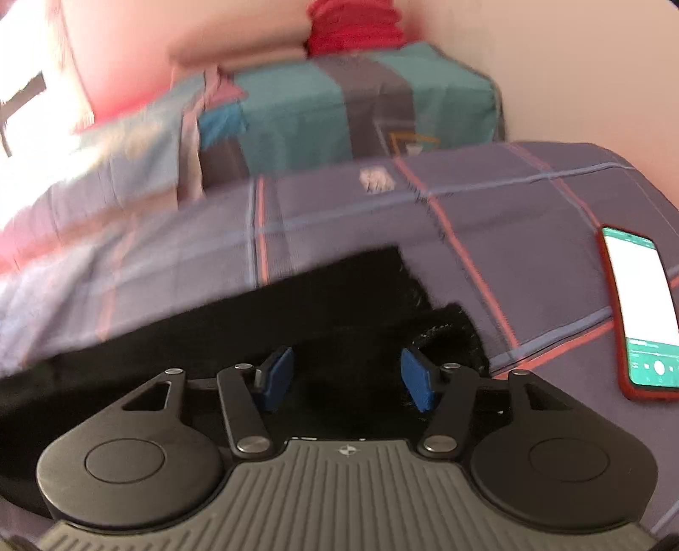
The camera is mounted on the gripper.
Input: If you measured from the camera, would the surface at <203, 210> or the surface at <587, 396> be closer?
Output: the surface at <587, 396>
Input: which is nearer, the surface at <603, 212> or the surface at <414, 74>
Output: the surface at <603, 212>
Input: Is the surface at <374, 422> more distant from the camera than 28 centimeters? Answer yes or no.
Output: no
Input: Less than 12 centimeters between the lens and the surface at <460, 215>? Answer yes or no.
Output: no
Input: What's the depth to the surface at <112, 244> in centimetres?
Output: 27 centimeters
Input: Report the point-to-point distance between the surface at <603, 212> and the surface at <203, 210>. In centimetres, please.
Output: 40 centimeters
